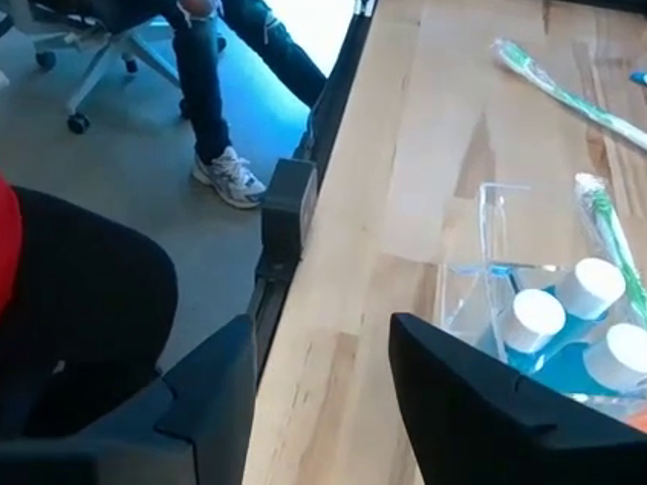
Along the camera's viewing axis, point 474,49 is 20.6 in out.
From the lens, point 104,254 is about 24.8 in away.
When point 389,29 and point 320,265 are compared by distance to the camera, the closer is point 320,265.
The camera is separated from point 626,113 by 18.9 in.
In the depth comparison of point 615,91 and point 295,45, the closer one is point 615,91.
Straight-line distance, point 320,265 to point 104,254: 16.0 in.
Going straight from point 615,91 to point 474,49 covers 5.5 in.
